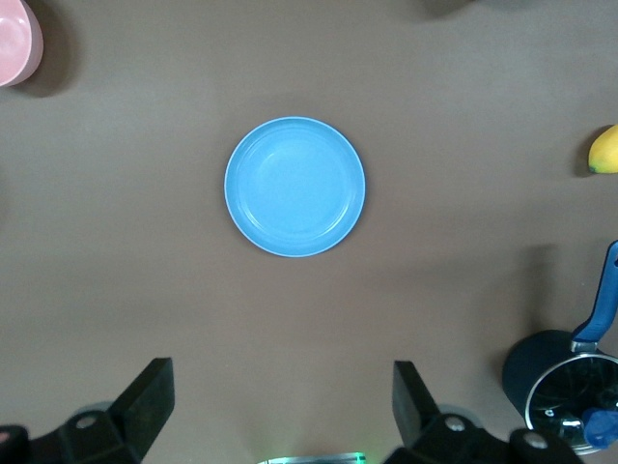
What forward distance along the gripper's pointing direction separates the fingertips from the blue plate at (295, 187)? A rough figure will do.
Answer:
40cm
Gripper pointing at the blue plate at (295, 187) with under 4cm of offset from its axis?
Answer:
No
